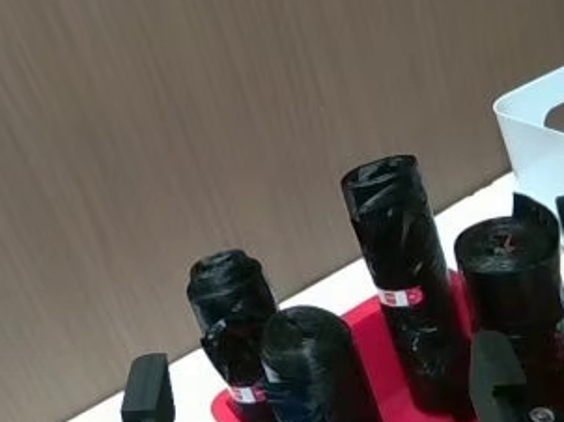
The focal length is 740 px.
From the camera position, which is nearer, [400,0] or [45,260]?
[45,260]

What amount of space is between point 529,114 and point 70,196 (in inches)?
14.75

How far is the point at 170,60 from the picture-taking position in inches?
21.60

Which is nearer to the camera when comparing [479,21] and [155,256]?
[155,256]

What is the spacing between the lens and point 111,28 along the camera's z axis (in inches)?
20.58

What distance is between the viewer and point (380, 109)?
64.3cm

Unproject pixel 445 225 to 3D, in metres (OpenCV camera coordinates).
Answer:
(0.151, 0.012, 0.685)

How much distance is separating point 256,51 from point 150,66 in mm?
87

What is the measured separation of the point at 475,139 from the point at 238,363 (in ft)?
1.304

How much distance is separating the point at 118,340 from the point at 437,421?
0.260 m

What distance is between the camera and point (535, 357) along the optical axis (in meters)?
0.333

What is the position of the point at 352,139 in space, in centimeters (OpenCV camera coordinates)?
(6.1, -6.3, 63.9)

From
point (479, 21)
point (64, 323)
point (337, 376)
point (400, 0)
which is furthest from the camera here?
point (479, 21)

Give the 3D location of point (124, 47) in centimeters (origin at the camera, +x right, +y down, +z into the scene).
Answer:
(-11.6, -12.0, 53.1)

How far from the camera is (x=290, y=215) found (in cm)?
63.3

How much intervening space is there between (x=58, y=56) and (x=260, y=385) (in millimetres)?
271

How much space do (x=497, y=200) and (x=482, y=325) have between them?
0.382m

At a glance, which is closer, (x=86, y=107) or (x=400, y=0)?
(x=86, y=107)

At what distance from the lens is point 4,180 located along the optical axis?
523mm

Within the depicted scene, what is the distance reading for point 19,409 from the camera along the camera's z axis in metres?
0.577

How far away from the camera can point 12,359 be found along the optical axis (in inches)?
22.17

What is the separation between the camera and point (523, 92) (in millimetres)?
601

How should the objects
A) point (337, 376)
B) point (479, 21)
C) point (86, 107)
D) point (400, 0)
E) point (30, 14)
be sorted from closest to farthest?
point (337, 376) → point (30, 14) → point (86, 107) → point (400, 0) → point (479, 21)
